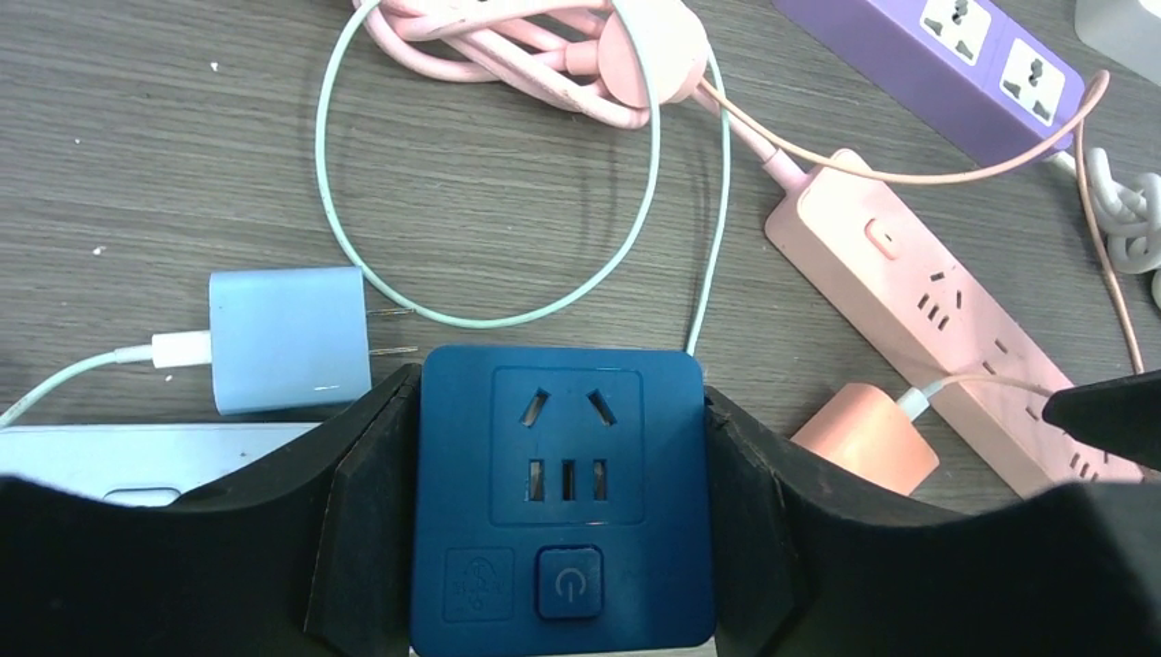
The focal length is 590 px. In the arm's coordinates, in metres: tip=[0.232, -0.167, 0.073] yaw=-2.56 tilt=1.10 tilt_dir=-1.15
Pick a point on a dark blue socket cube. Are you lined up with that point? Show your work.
Dark blue socket cube: at (562, 493)
Spot straight below the gripper: (568, 402)
Error right in the picture ≈ -0.010 m
Error up in the picture ≈ -0.021 m
Picture right, in the arm's axes = (cos(yaw), sin(yaw)) = (cos(-2.56), sin(-2.56)) = (-0.836, -0.549)
Picture up, in the arm's axes = (-sin(yaw), cos(yaw)) = (0.549, -0.836)
Move = error right × picture right + error up × picture up = -0.010 × (-0.836, -0.549) + (-0.021) × (0.549, -0.836) = (-0.003, 0.023) m
Goal = tip + move = (0.232, -0.167) + (-0.003, 0.023) = (0.229, -0.144) m
Distance to move = √((-0.003)² + 0.023²) = 0.023 m
Lined up (within 0.02 m)? 0.023 ≥ 0.02, so no
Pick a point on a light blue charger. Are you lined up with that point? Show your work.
Light blue charger: at (286, 340)
Spot straight below the gripper: (568, 402)
Error right in the picture ≈ -0.073 m
Error up in the picture ≈ 0.019 m
Picture right, in the arm's axes = (cos(yaw), sin(yaw)) = (cos(-2.56), sin(-2.56)) = (-0.836, -0.549)
Picture up, in the arm's axes = (-sin(yaw), cos(yaw)) = (0.549, -0.836)
Move = error right × picture right + error up × picture up = -0.073 × (-0.836, -0.549) + 0.019 × (0.549, -0.836) = (0.071, 0.024) m
Goal = tip + move = (0.232, -0.167) + (0.071, 0.024) = (0.303, -0.143) m
Distance to move = √(0.071² + 0.024²) = 0.075 m
Lined up (within 0.02 m)? 0.075 ≥ 0.02, so no
